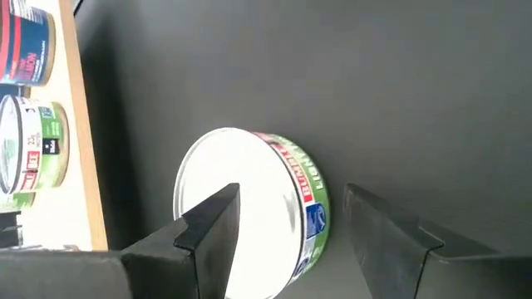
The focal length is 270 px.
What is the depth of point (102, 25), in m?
0.29
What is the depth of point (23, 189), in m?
0.22
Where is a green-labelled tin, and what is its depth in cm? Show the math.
Location: (34, 123)
Edges: (34, 99), (34, 190)
Apparent size = 190 - 99 = 91 px
Real size ≈ 7.8 cm
Depth = focal length * real size / apparent size = 270 * 7.8 / 91 = 23.1 cm
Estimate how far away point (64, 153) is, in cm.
22.8
